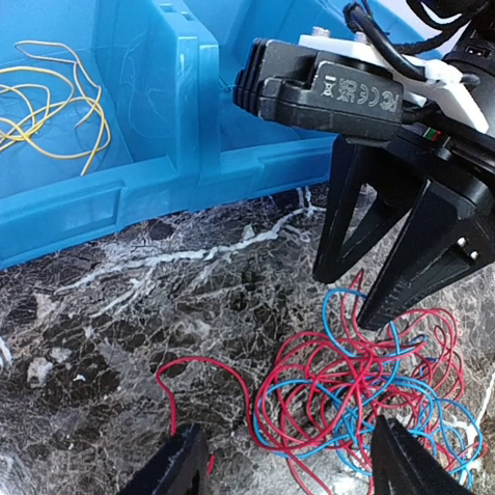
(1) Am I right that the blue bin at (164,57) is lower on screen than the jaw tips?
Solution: no
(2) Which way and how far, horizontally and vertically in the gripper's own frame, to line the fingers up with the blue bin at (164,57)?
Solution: left 0.058 m, up 0.111 m
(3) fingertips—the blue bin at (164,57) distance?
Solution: 0.164 m
